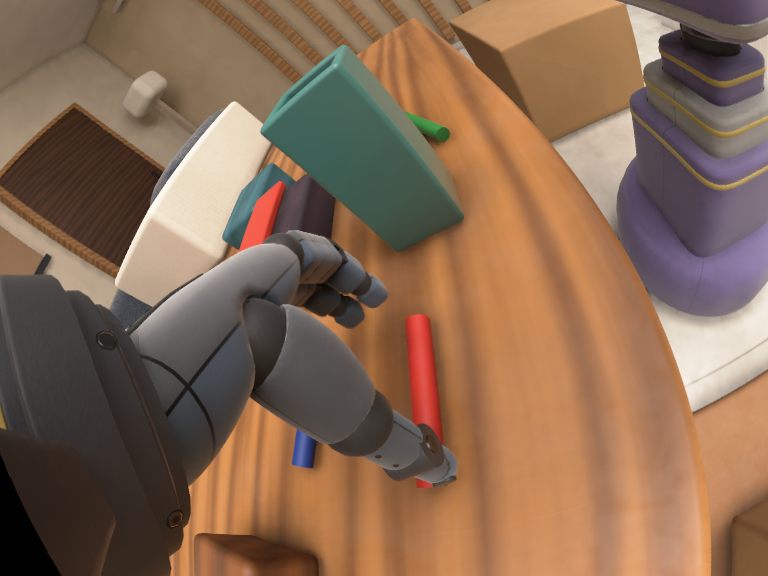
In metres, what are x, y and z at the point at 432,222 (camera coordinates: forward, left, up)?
(0.220, -0.035, 0.047)

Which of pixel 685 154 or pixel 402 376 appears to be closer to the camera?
pixel 402 376

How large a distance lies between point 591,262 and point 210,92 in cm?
350.2

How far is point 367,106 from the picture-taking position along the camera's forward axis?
14.8cm

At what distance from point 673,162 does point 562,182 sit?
0.56 metres

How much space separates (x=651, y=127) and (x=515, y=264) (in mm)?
642

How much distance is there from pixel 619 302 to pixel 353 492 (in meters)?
0.19

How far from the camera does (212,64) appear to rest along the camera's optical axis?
2.15 meters

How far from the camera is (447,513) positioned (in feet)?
0.43

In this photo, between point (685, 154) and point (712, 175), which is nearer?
point (712, 175)

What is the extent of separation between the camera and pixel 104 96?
1.72 meters

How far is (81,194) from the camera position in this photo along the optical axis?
1432 millimetres

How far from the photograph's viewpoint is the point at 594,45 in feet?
2.48

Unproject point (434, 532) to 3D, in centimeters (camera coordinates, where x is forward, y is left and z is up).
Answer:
(13.0, -2.7, -12.9)

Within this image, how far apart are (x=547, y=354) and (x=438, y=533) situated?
11.1 centimetres

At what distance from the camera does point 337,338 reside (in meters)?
0.08

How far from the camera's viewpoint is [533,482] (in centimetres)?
11.6

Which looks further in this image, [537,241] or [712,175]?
[712,175]

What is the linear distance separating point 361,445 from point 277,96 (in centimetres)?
330.0

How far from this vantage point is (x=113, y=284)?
161.2 cm

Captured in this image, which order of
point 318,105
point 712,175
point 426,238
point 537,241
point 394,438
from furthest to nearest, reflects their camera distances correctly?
point 712,175
point 426,238
point 537,241
point 318,105
point 394,438

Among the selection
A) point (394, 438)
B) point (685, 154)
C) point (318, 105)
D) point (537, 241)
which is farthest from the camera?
point (685, 154)

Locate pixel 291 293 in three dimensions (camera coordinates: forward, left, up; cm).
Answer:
(9.5, 2.9, -0.2)
